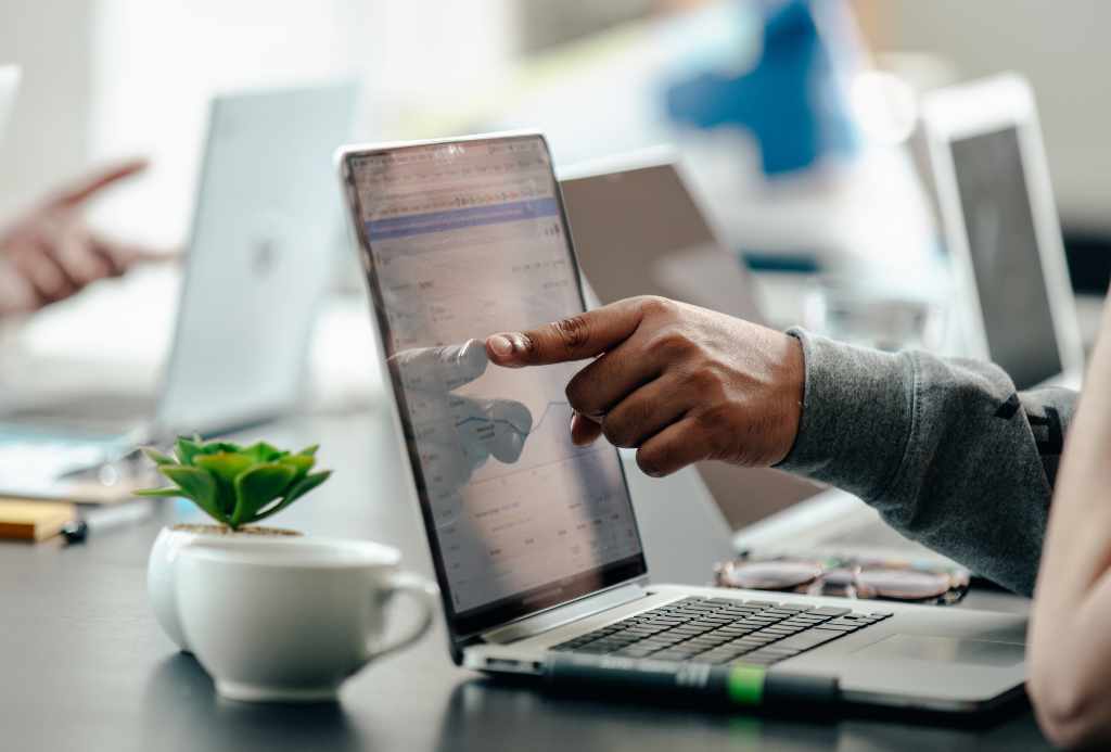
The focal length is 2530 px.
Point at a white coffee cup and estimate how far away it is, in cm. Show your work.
Position in the image: (292, 614)
Opposite edges: (181, 621), (436, 606)
Apparent size = √((436 - 181)² + (621 - 606)²) = 255 px
True size ≈ 10.9 cm
Depth = focal length · true size / apparent size = 2530 · 10.9 / 255 = 108.1 cm
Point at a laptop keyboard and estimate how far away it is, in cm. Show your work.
Position in the image: (723, 631)
Opposite edges: (552, 648), (889, 614)
Apparent size = √((889 - 552)² + (648 - 614)²) = 339 px
True size ≈ 15.6 cm
Depth = focal length · true size / apparent size = 2530 · 15.6 / 339 = 116.4 cm
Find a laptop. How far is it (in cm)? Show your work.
Position in the image: (575, 500)
Opposite edges: (336, 155), (954, 711)
Apparent size = √((954 - 336)² + (711 - 155)²) = 831 px
True size ≈ 38.4 cm
Depth = focal length · true size / apparent size = 2530 · 38.4 / 831 = 116.9 cm
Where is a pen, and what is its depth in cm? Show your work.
Position in the image: (690, 679)
Opposite edges: (546, 668), (839, 693)
Apparent size = √((839 - 546)² + (693 - 668)²) = 294 px
True size ≈ 12.6 cm
Depth = focal length · true size / apparent size = 2530 · 12.6 / 294 = 108.4 cm
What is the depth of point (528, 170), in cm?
123.9
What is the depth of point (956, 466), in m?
1.235
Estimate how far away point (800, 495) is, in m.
1.567
